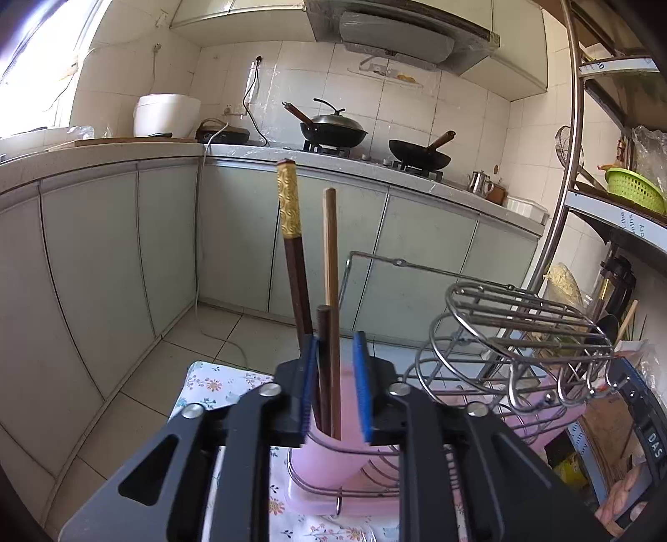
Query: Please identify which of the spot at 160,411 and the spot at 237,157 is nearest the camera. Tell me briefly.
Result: Should be the spot at 160,411.
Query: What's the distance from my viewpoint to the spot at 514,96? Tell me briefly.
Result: 0.977m from the camera.
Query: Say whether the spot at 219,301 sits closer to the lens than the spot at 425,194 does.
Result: No
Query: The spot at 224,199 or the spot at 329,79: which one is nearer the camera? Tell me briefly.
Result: The spot at 224,199 is nearer the lens.
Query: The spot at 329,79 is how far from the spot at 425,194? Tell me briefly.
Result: I'd say 0.930m.
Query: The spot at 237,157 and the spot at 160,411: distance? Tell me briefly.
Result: Estimated: 0.943m.
